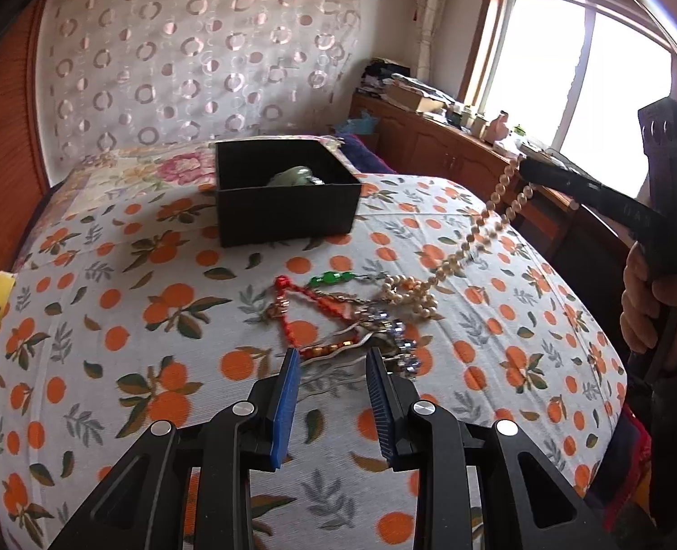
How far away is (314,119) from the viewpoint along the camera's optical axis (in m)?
1.959

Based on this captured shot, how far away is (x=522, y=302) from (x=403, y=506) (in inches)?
9.57

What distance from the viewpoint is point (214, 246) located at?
0.228 m

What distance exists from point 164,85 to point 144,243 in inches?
74.40

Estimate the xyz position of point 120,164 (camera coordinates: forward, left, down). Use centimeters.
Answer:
(84.3, 92.2, -48.4)

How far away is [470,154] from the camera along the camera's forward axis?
1273 millimetres

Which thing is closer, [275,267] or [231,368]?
[231,368]

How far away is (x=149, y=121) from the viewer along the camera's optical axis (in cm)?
136.8

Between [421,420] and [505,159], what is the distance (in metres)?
1.473

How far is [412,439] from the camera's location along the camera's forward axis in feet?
0.220

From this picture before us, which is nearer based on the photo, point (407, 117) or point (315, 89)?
point (407, 117)

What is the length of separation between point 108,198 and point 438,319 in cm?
102.1

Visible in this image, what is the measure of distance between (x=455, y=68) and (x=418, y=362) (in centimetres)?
223.0

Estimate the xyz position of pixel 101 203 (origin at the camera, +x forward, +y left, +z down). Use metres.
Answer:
(0.642, 0.777, -0.247)

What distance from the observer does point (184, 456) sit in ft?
0.183

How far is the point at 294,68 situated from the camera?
63.04 inches

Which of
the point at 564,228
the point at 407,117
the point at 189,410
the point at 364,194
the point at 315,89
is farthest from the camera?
the point at 315,89

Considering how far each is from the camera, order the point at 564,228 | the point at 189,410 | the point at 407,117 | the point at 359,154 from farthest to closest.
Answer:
the point at 407,117 > the point at 359,154 > the point at 564,228 > the point at 189,410

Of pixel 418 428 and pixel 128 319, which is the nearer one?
pixel 418 428

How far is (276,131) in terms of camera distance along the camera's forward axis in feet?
6.322

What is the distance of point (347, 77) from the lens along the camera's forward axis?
1.821 meters

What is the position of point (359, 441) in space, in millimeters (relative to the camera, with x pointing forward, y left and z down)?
(136, -12, 94)

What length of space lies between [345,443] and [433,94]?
6.300 ft
